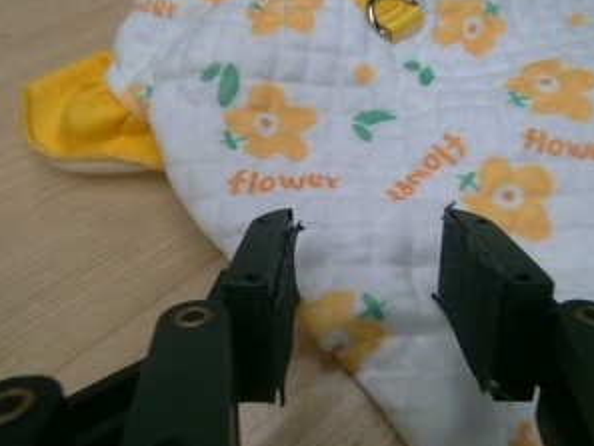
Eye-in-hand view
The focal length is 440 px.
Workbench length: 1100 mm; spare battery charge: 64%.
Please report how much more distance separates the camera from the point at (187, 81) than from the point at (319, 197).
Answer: 2.1 centimeters
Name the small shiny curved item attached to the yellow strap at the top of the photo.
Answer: A metal ring
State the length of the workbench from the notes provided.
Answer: The workbench is 1100 mm long.
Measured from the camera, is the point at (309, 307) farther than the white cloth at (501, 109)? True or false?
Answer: false
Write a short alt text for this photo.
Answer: Black gripper jaws reach toward a quilted, printed fabric item lying on a wooden surface.
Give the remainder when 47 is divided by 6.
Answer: 5
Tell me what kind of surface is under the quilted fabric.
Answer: A light wood-grain surface
